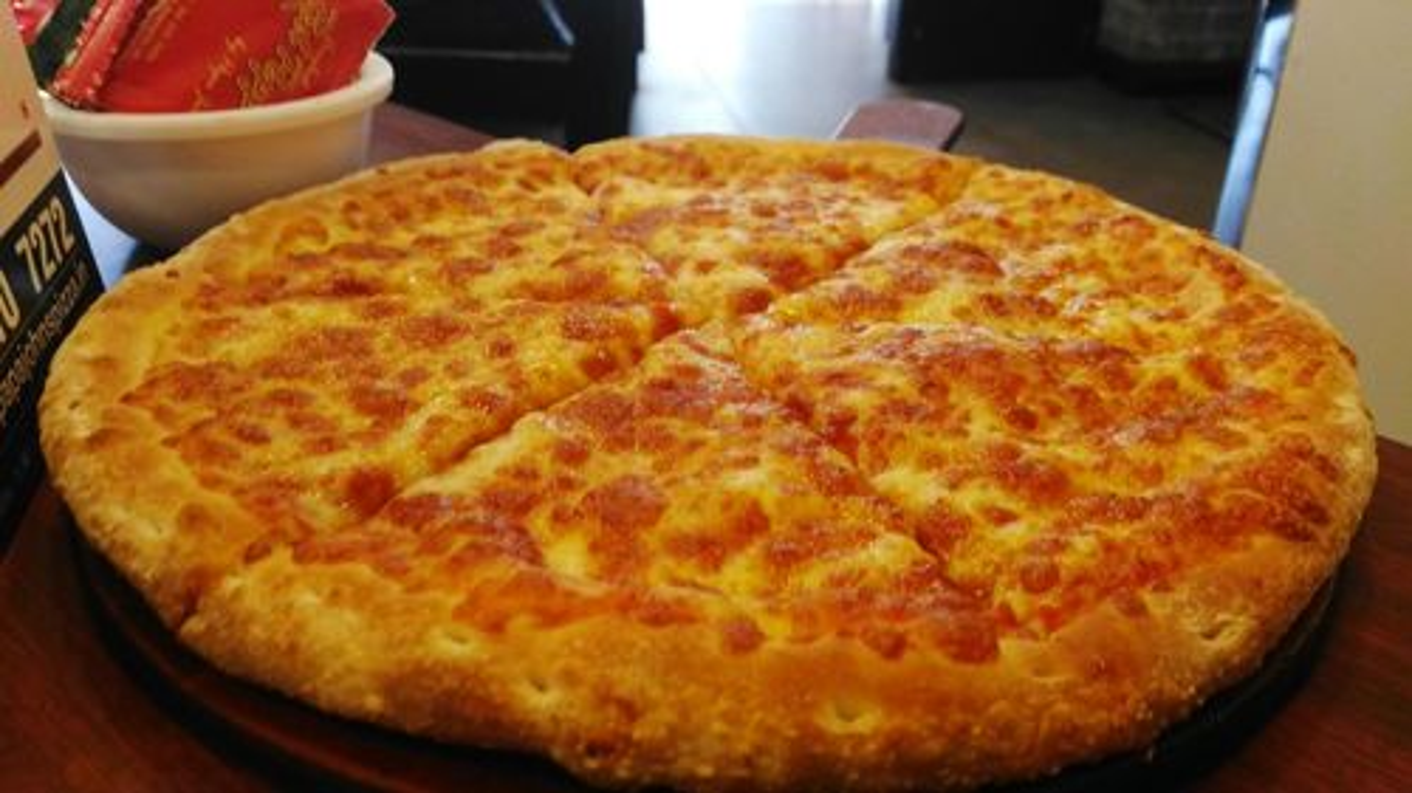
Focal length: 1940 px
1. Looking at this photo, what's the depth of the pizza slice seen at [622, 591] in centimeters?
Roughly 41.7 cm
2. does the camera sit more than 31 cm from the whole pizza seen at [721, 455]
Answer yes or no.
Yes
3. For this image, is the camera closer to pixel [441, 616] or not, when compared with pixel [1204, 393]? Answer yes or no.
Yes
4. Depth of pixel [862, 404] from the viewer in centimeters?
Roughly 50.6 cm
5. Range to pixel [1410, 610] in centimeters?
Roughly 47.0 cm
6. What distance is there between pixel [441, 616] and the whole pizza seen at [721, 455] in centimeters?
Roughly 9.6 cm
